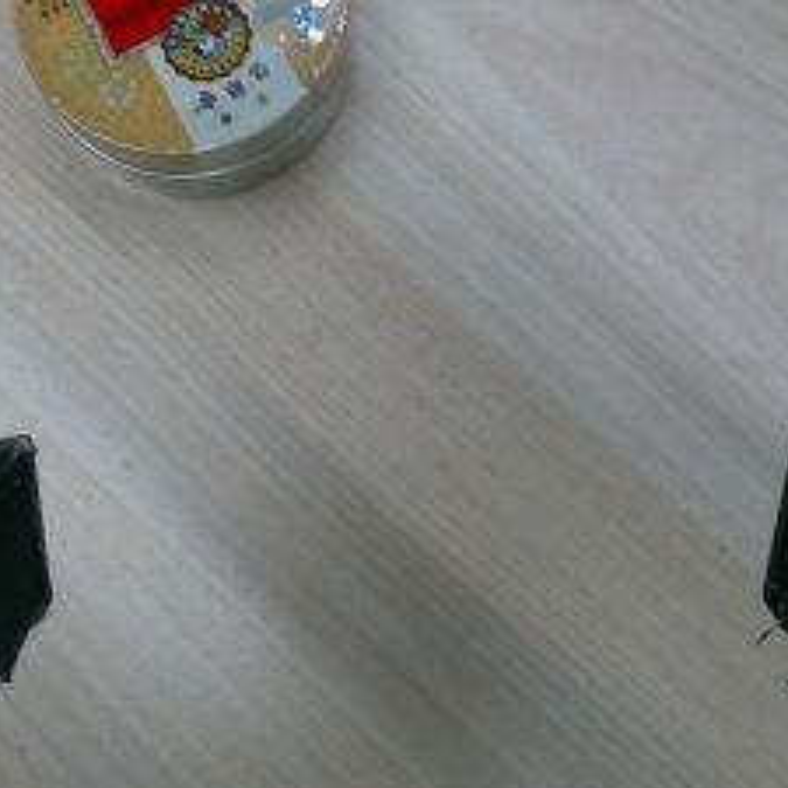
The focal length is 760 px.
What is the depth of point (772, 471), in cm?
16.2
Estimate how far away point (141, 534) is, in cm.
16.7
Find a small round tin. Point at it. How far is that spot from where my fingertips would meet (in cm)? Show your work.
Where the fingertips would meet: at (395, 464), depth ≈ 11.2 cm
Small round tin: at (194, 89), depth ≈ 15.1 cm
Forward = object depth - fingertip depth = 15.1 - 11.2 = 3.9 cm
Right of the fingertips ≈ -3.7 cm
Down from the fingertips ≈ -7.2 cm
Total distance = √(forward² + right² + down²) = √(3.9² + (-3.7)² + (-7.2)²) = 9.0 cm
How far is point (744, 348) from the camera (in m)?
0.165
